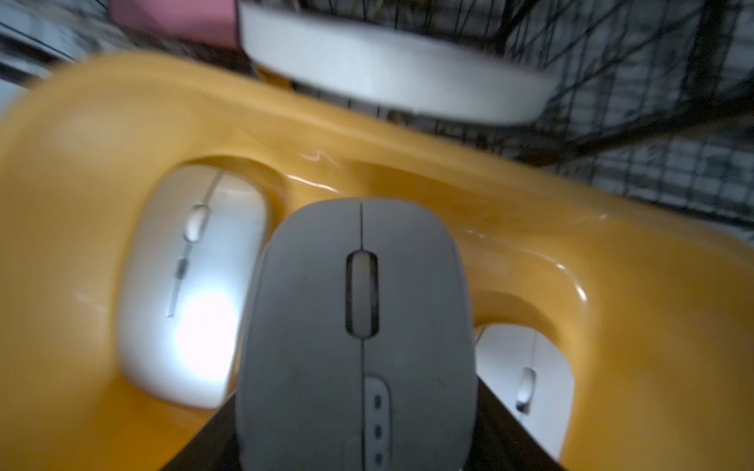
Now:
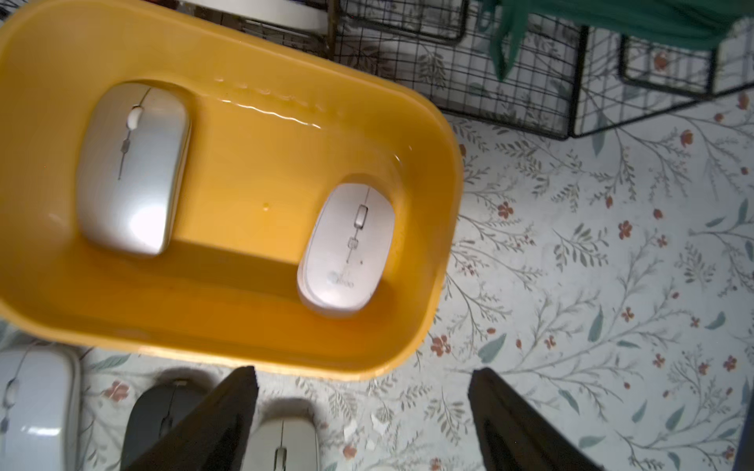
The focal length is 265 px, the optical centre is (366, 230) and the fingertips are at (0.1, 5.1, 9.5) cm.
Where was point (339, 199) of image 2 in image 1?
[492, 352]
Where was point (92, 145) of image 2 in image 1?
[139, 259]
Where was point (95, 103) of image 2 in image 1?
[146, 196]
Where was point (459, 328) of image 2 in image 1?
out of view
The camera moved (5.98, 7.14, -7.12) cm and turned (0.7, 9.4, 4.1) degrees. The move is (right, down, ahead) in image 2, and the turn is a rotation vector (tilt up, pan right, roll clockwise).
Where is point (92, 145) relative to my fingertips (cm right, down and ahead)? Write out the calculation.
Match in image 1: (139, 259)
Lens distortion: small
Without the rotation = (139, 259) rotated by (-0.7, -9.4, -4.1) degrees = (53, 289)
Disparity in y = 289 - 145 = 144 px
Pixels from centre = 289 - 230 = 59 px
Depth = (focal length * move down - pixels from centre * move ahead) / disparity = (265 * 7.14 - 59 * (-7.12)) / 144 = (1892.1 - (-420.08)) / 144 = 2312.18 / 144 = 16.1 cm
Right of the camera: about -16.7 cm
Down from the camera: about -4.8 cm
From the fingertips = (right, down, depth) - fingertips = (-16.7, -4.8, 16.1) - (0.1, 5.1, 9.5) = (-16.8, -9.9, 6.6) cm
Would the fingertips close on that exact spot? no
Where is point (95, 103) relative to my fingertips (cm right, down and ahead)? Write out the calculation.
Match in image 1: (146, 196)
Lens distortion: small
Without the rotation = (146, 196) rotated by (-0.7, -9.4, -4.1) degrees = (58, 214)
Disparity in y = 214 - 103 = 111 px
Pixels from centre = 214 - 230 = -16 px
Depth = (focal length * move down - pixels from centre * move ahead) / disparity = (265 * 7.14 - (-16) * (-7.12)) / 111 = (1892.1 - 113.92) / 111 = 1778.18 / 111 = 16.0 cm
Right of the camera: about -16.5 cm
Down from the camera: about -7.2 cm
From the fingertips = (right, down, depth) - fingertips = (-16.5, -7.2, 16.0) - (0.1, 5.1, 9.5) = (-16.6, -12.3, 6.5) cm
Would the fingertips close on that exact spot? no
